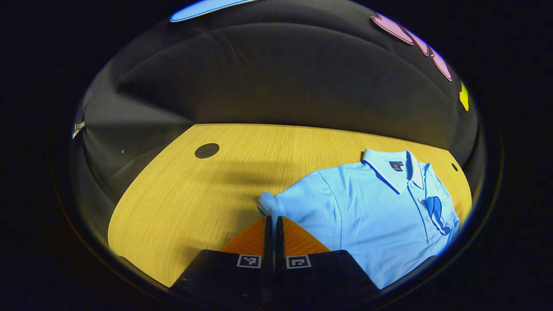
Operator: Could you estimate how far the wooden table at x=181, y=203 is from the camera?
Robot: approximately 14.4 cm
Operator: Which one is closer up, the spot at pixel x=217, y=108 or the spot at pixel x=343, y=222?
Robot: the spot at pixel x=343, y=222
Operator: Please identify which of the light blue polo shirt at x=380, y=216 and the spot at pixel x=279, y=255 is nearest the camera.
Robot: the spot at pixel x=279, y=255
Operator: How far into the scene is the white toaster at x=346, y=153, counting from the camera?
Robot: I can't tell, because I don't see any white toaster.
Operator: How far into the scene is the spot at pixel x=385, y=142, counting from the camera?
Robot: approximately 26.8 cm
